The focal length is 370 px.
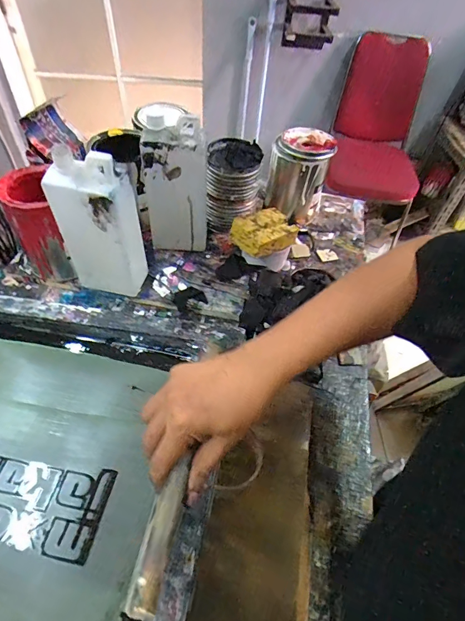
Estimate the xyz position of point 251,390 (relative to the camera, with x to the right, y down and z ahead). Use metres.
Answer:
(0.016, 0.072, 0.330)

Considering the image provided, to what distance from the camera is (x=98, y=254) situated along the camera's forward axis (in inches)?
21.51

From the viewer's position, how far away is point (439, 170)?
1701 mm

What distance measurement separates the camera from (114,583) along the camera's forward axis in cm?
34.3

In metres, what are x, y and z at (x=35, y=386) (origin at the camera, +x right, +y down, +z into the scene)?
(-0.258, 0.099, 0.487)

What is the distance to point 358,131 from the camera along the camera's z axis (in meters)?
2.17

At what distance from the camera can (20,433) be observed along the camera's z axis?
44.4 centimetres

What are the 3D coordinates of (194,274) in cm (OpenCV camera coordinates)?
(-6.5, -6.1, 64.4)

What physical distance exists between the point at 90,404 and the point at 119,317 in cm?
12.2

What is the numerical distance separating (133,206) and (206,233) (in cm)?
21.4

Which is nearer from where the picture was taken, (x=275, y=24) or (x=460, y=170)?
(x=275, y=24)

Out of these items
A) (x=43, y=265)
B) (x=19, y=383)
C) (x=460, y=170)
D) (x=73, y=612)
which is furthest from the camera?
(x=460, y=170)

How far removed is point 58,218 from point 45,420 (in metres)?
0.26

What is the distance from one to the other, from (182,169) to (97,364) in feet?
1.01

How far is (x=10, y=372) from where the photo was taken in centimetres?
50.1

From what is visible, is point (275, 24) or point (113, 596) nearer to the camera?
point (113, 596)

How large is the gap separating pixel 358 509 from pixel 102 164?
20.10 inches

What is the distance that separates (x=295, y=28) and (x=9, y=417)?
1.77m

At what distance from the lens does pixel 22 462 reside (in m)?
0.42

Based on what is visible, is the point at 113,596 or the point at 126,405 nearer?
the point at 113,596

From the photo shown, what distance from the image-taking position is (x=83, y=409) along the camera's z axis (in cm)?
46.0

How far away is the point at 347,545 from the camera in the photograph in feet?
1.35

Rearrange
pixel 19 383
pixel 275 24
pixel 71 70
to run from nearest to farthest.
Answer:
pixel 19 383, pixel 275 24, pixel 71 70
